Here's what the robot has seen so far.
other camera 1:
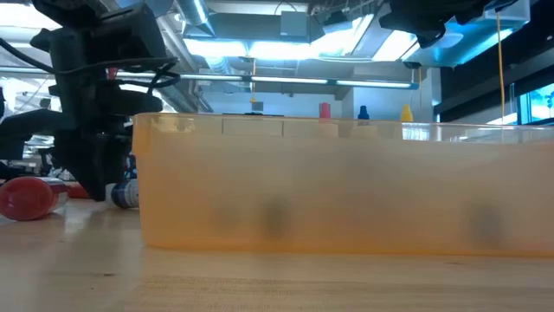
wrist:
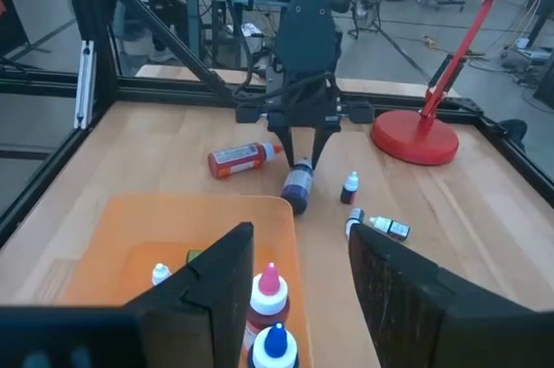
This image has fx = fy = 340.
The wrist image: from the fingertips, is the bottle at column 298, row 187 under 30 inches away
Yep.
